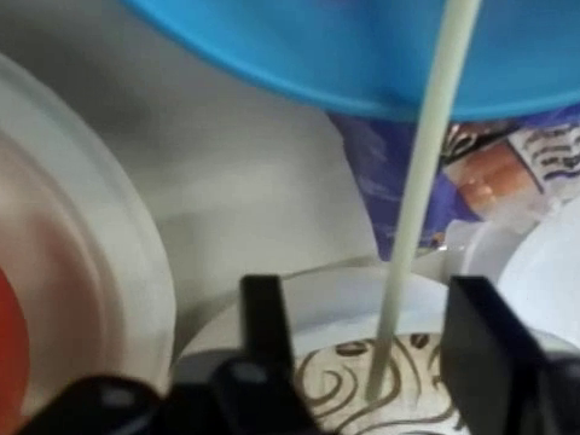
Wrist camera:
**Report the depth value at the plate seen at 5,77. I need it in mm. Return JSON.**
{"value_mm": 192}

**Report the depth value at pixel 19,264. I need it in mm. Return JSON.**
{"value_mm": 241}

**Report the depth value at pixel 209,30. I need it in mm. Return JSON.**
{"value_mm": 143}

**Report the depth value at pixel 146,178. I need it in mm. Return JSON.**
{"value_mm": 241}

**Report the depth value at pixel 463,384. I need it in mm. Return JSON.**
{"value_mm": 170}

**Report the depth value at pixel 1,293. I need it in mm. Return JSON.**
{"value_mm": 213}

